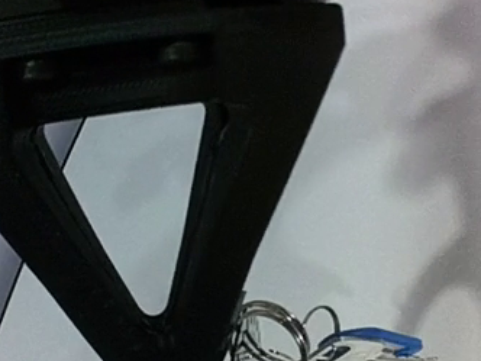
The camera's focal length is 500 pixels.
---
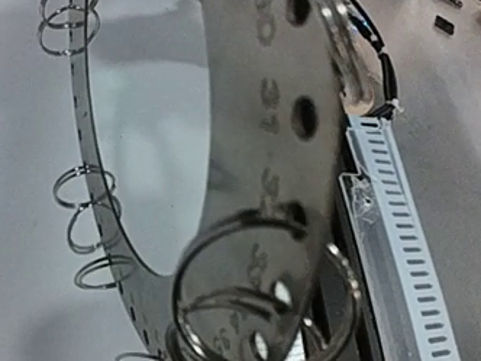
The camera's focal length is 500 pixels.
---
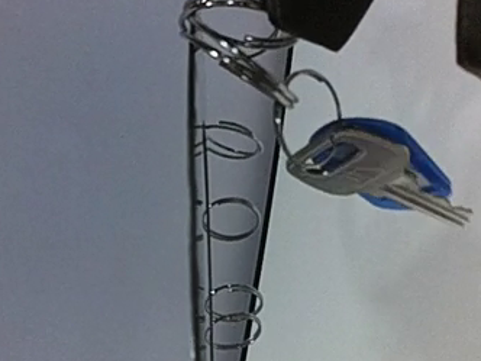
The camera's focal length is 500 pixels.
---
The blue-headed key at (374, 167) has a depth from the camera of 0.099 meters.
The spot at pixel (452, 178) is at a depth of 0.430 meters.
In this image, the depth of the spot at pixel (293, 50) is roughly 0.746 meters.
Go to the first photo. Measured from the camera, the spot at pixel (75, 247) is 0.077 meters away.
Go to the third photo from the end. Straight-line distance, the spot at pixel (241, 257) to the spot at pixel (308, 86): 0.032 meters.
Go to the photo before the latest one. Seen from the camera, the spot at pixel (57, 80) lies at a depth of 0.383 meters.
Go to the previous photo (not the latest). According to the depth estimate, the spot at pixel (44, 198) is 0.320 meters from the camera.
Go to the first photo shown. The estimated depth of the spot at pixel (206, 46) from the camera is 0.067 meters.
